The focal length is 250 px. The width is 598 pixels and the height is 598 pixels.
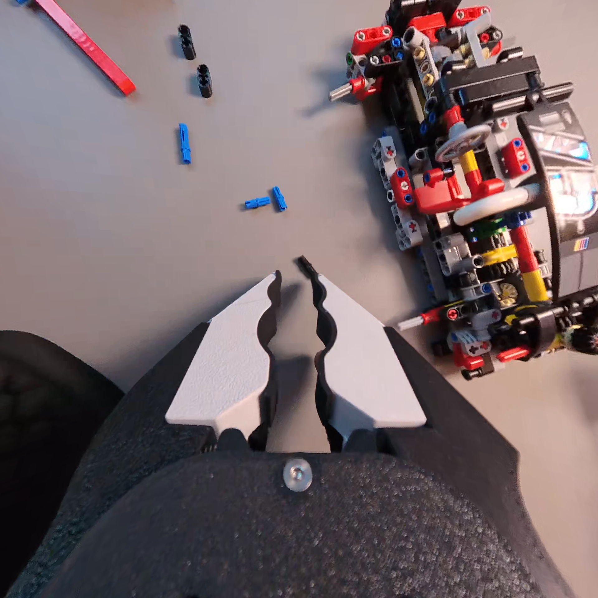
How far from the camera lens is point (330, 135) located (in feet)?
0.557

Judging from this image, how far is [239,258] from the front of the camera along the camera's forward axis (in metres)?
0.161

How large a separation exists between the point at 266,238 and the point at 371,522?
0.147 metres

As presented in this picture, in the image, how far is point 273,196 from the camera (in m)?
0.164

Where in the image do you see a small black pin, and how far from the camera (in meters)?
[306,265], 0.160 meters

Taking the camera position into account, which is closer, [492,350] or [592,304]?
[592,304]

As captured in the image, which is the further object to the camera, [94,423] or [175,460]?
[94,423]

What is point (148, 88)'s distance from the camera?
0.161 m

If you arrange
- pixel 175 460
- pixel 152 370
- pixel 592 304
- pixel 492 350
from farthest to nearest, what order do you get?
1. pixel 492 350
2. pixel 592 304
3. pixel 152 370
4. pixel 175 460

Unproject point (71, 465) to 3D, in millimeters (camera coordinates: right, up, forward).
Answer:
(-116, -85, 128)

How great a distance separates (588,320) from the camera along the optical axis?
12.3 centimetres

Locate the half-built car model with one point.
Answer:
(469, 194)

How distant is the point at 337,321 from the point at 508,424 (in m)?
0.165

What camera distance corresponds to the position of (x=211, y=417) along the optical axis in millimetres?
64

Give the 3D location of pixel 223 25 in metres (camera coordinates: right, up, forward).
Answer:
(-0.050, 0.182, 0.167)

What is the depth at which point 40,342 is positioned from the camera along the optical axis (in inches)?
5.60

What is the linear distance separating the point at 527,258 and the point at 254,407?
0.502 feet

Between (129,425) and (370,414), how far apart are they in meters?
0.060

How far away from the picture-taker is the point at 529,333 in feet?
0.400
